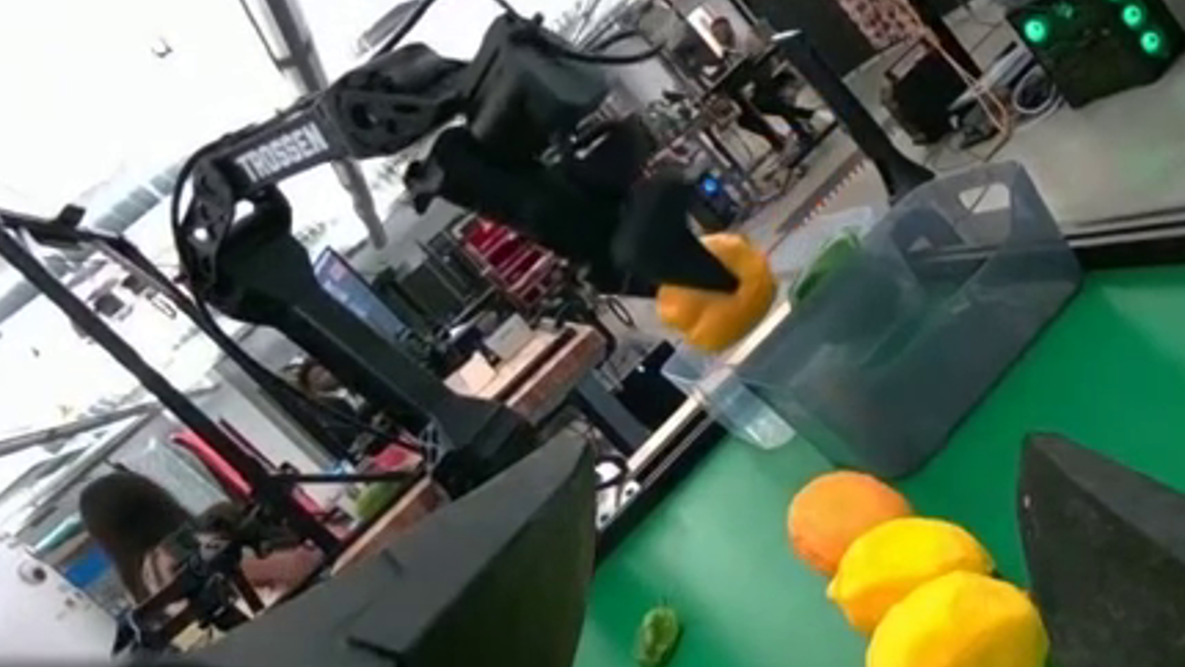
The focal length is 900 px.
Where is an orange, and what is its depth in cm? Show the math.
Pixel: (847, 503)
Edge pixels: (795, 547), (881, 482)
Apparent span = sqrt((881 - 795)^2 + (547 - 482)^2) = 108 px
Actual span ≈ 5.5 cm
Distance = focal length * actual span / apparent span = 900 * 5.5 / 108 = 45.8 cm
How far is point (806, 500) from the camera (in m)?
0.47
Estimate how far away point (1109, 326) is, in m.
0.49
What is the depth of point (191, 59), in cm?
396.5
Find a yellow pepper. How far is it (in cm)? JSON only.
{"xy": [712, 315], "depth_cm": 64.0}
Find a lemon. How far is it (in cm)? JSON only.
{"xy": [957, 649], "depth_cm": 31.2}
